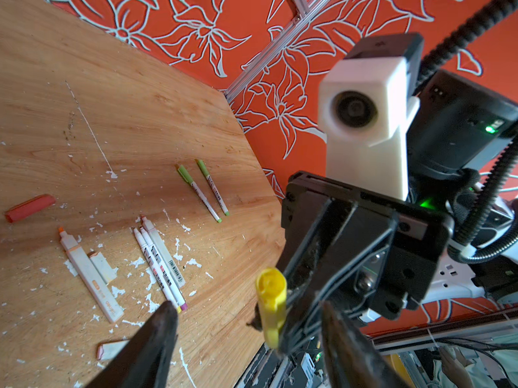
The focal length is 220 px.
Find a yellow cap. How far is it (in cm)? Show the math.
Pixel: (271, 285)
Edges: (259, 308), (285, 307)
Span in the image = √((285 − 259)² + (308 − 307)²) = 26 px
Actual span ≈ 1.1 cm
Depth = focal length × actual span / span in the image = 220 × 1.1 / 26 = 9.3 cm
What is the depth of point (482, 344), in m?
0.565
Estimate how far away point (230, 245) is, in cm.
47.0
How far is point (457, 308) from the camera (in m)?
0.613
